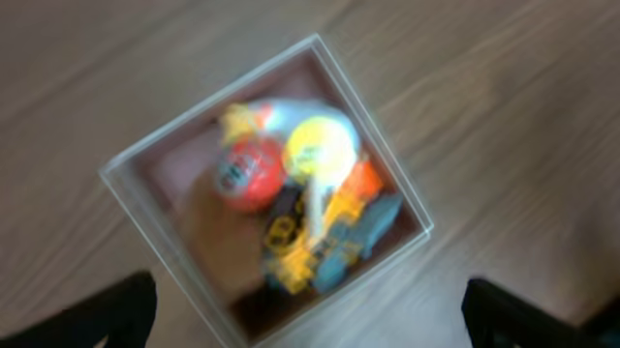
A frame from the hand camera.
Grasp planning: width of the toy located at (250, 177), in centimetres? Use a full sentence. Side to side, the width of the toy located at (250, 177) is about 5.5 centimetres.
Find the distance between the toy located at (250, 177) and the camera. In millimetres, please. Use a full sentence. From the lens, the toy located at (250, 177) is about 244 millimetres away.
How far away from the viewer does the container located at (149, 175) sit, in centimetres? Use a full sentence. The container located at (149, 175) appears at a camera distance of 32.3 centimetres.
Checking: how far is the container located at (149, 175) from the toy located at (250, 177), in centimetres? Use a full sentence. The real-world distance between the container located at (149, 175) and the toy located at (250, 177) is approximately 14.3 centimetres.
